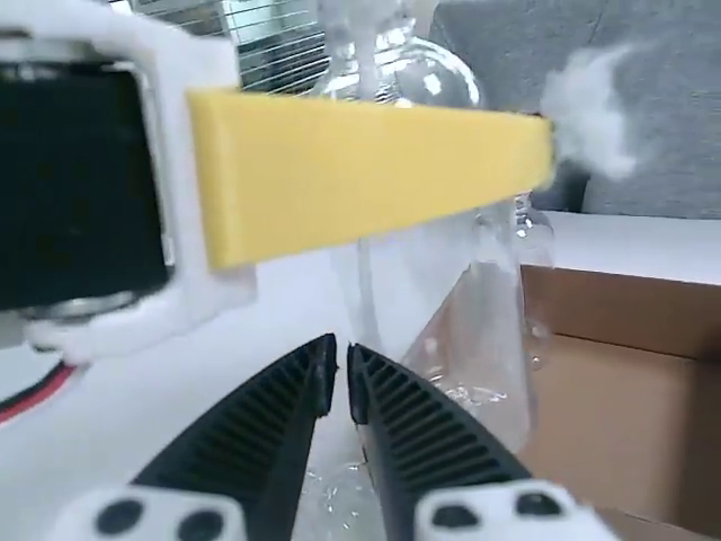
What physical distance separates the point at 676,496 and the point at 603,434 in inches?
1.71

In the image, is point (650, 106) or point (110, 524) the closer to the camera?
point (110, 524)

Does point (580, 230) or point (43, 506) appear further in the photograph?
point (580, 230)

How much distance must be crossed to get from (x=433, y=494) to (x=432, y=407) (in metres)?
0.026

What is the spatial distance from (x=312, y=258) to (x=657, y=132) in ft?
1.050

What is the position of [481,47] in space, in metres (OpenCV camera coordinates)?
(0.098, -0.200, 0.458)

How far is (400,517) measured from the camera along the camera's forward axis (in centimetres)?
8.4

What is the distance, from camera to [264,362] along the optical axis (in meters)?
0.379

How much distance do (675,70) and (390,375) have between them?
1.222 ft

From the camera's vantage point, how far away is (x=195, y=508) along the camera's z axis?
0.072 m

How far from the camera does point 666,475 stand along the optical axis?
240mm

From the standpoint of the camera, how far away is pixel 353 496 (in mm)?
265

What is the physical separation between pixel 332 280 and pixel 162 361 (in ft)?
0.513

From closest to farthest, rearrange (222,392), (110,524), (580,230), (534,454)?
(110,524) → (534,454) → (222,392) → (580,230)

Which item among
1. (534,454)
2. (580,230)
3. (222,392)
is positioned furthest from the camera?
(580,230)

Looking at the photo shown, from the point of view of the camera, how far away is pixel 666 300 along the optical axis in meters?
0.285

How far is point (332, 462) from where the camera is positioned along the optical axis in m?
0.286

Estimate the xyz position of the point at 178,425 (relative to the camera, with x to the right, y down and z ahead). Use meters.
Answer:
(-0.128, 0.102, 0.337)

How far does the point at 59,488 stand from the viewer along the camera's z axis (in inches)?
12.05

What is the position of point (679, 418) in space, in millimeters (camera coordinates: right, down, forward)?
(160, 77, 265)

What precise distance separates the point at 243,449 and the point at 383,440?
2.6 centimetres

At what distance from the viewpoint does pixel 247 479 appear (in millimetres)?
85

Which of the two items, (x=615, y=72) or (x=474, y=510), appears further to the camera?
(x=615, y=72)
